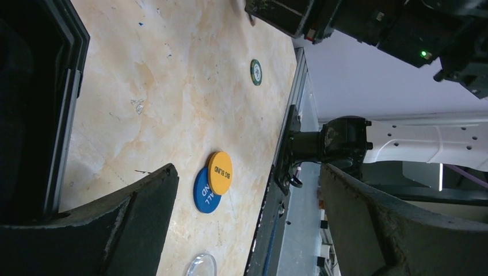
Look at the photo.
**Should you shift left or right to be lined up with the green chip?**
It's right for the green chip.

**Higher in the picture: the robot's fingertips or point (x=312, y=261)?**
The robot's fingertips are higher in the picture.

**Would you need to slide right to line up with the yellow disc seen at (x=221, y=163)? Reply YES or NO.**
NO

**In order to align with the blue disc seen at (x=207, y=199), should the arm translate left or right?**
Confirmed: left.

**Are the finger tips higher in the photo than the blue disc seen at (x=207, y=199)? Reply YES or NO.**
YES.

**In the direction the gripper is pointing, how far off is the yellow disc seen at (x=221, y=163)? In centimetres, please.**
Roughly 7.4cm.

